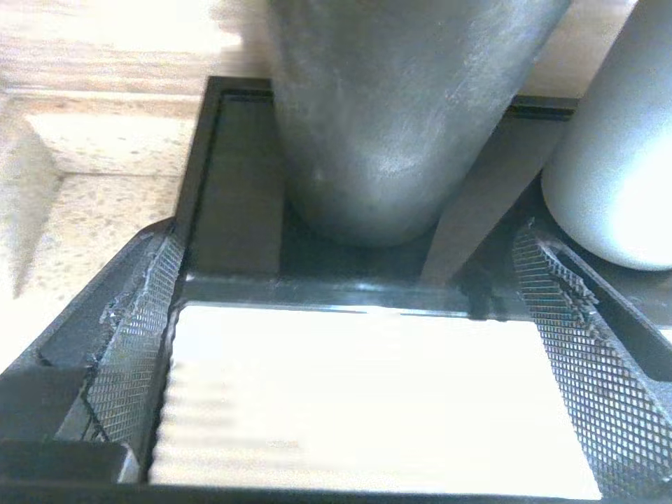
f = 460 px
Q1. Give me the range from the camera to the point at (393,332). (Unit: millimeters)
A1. Roughly 143 mm from the viewpoint.

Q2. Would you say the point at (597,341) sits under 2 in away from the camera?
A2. no

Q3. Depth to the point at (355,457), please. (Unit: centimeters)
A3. I'd estimate 12.3 cm.

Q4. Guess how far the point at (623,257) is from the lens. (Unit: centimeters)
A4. About 16.2 cm.

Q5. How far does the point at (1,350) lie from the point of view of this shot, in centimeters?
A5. About 19.1 cm from the camera.

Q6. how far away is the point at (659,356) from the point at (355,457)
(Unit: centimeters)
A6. That's roughly 7.6 cm.

